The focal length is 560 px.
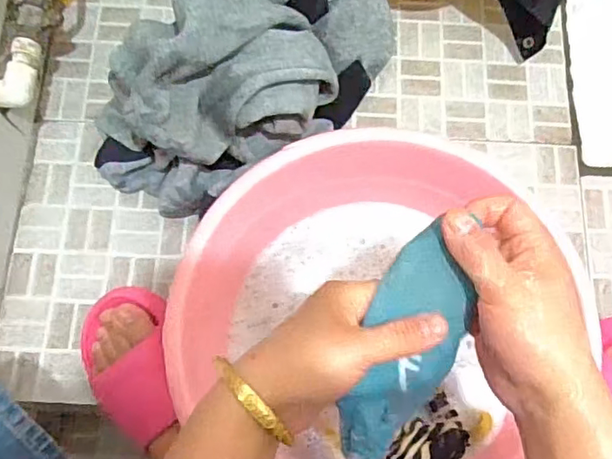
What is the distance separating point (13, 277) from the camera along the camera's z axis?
0.566 metres

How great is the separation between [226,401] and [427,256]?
0.140m

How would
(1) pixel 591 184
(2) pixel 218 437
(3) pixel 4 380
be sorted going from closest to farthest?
(2) pixel 218 437
(3) pixel 4 380
(1) pixel 591 184

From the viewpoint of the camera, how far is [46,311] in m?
0.563

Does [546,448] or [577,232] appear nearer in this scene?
[546,448]

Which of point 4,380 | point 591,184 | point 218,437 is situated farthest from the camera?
point 591,184

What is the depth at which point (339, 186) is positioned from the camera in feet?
1.851

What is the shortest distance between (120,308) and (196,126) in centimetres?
16.9

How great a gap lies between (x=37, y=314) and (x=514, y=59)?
1.891ft

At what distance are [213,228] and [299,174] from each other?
0.127 meters

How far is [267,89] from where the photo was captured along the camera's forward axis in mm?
471

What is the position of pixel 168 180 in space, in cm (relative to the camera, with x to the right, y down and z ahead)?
(-13.2, -4.7, 55.1)

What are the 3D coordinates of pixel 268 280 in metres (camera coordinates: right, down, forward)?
(-0.037, 0.050, 0.555)

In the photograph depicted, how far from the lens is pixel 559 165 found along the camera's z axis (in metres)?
0.609

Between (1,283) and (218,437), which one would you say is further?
(1,283)

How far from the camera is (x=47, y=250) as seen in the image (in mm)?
579

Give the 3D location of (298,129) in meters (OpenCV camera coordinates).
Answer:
(-0.007, -0.089, 0.508)

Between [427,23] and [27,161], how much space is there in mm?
460

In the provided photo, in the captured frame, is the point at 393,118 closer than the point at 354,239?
No

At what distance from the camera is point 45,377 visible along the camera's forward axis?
0.548 m

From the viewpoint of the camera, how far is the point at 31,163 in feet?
1.978

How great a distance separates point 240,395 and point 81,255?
358 mm

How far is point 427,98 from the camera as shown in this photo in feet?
2.064
